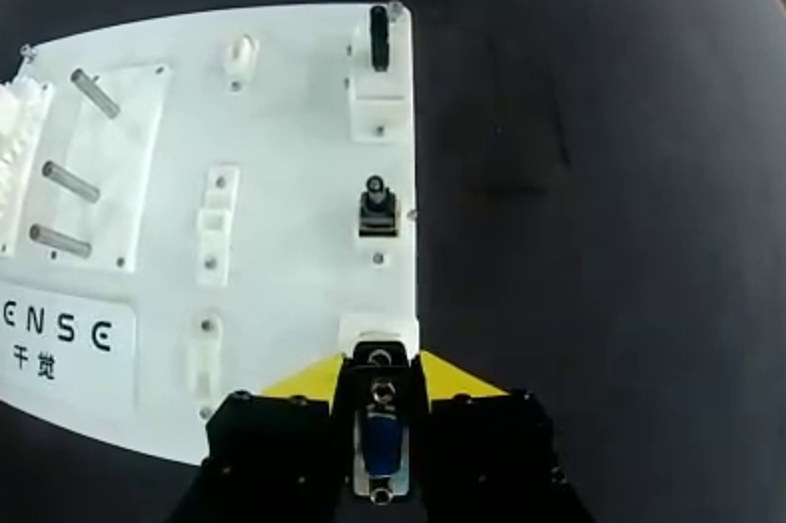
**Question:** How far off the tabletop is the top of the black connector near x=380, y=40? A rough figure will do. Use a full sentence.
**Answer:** Measured up from the tabletop, the highest point of the black connector near x=380, y=40 is at 58 mm.

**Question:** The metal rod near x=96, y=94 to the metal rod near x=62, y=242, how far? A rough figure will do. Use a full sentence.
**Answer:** The segment joining the metal rod near x=96, y=94 and the metal rod near x=62, y=242 has a length of 79 mm.

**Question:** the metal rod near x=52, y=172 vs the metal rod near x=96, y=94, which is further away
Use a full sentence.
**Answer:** Seen from the camera, of the metal rod near x=52, y=172 and the metal rod near x=96, y=94 the further one is the metal rod near x=96, y=94.

